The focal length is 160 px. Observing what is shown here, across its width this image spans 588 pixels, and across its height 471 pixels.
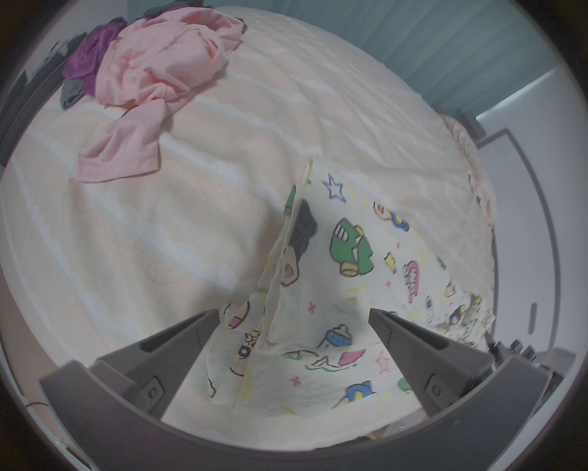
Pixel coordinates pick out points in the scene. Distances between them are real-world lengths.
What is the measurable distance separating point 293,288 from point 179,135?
16.7 cm

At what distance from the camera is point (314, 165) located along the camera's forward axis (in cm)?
12.2

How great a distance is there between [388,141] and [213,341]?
350 mm

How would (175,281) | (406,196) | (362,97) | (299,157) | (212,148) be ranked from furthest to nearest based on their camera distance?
(362,97)
(406,196)
(299,157)
(212,148)
(175,281)

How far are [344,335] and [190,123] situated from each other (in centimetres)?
22.8

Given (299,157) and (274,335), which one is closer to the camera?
(274,335)

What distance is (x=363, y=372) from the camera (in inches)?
3.79

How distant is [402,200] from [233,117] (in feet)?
0.757

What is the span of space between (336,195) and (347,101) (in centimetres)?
22.4

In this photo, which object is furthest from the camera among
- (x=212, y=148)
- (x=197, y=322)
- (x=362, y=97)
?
(x=362, y=97)

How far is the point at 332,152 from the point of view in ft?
0.544

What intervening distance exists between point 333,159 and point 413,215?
14.1cm

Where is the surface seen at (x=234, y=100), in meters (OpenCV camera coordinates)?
(-0.068, -0.157, 0.143)

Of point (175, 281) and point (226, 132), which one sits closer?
point (175, 281)

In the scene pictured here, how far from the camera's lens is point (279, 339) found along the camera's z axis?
78 mm

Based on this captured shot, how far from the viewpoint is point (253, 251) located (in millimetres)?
113

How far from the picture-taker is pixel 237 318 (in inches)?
3.92

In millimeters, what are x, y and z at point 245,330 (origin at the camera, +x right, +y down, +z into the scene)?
(-33, 66, 98)

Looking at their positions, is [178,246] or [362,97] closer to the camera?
[178,246]

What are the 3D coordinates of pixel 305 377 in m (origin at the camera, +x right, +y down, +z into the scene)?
(0.010, 0.105, 0.092)

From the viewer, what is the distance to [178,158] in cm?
11.0

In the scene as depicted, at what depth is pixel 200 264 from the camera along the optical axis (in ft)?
0.330

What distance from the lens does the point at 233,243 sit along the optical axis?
4.35 inches
